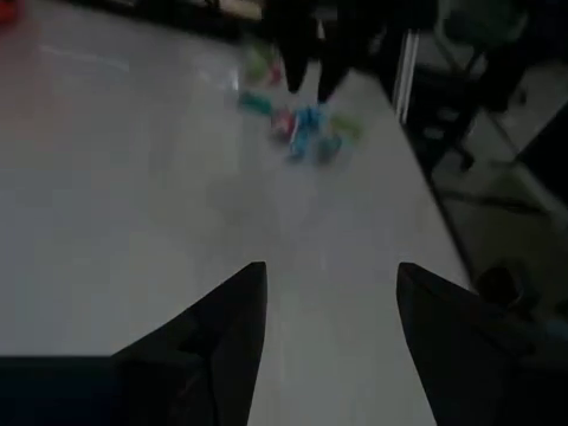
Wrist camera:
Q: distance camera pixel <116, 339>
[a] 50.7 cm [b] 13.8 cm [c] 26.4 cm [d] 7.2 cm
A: [c]
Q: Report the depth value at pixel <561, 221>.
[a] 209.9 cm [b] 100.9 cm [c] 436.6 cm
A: [a]
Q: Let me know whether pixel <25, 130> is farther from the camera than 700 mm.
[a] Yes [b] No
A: [b]
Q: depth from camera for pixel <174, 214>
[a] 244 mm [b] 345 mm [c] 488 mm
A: [b]
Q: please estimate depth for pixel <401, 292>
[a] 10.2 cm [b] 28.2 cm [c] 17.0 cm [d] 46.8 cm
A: [a]
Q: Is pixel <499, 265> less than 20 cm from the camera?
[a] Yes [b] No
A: [b]
